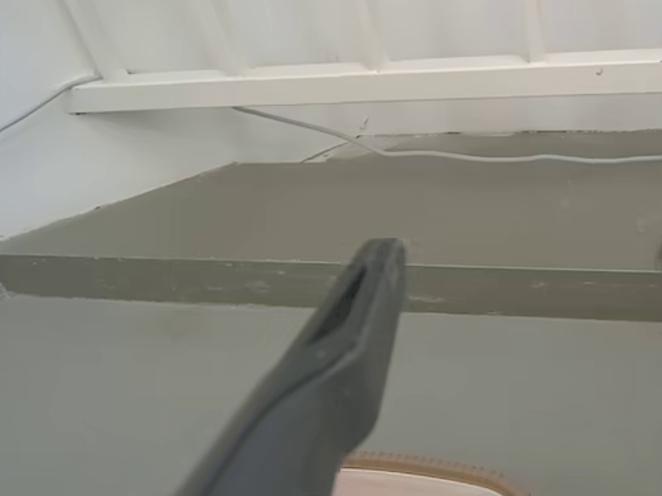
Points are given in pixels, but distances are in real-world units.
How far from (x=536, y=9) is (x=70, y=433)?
0.70 meters

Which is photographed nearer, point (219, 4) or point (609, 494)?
point (609, 494)

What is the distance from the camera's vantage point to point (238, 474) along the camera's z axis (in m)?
0.07

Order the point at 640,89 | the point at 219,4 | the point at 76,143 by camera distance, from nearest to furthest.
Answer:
the point at 640,89, the point at 219,4, the point at 76,143

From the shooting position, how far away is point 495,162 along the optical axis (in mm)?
905

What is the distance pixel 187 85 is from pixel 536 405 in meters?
0.61

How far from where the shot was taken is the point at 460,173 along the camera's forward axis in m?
0.91

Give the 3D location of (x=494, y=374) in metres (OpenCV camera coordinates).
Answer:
(0.174, 0.139, 0.689)

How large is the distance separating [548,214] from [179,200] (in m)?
0.57

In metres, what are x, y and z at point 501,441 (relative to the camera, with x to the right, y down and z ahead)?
(0.163, 0.188, 0.619)

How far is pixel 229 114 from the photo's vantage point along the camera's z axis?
1091 millimetres

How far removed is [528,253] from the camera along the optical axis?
2.361 feet

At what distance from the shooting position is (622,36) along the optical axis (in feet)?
2.84

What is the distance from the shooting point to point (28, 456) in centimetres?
81.7

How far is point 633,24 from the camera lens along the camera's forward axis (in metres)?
0.85

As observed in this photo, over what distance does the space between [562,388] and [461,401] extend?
0.347 ft

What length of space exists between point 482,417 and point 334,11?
0.68 meters

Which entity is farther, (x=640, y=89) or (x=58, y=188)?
(x=58, y=188)

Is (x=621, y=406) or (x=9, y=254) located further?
(x=9, y=254)

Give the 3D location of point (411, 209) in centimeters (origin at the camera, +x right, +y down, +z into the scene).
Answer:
(10.6, -5.0, 86.6)

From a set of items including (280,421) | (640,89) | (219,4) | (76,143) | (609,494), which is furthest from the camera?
(76,143)

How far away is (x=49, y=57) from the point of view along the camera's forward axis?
0.97m

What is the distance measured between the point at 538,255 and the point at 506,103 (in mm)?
357
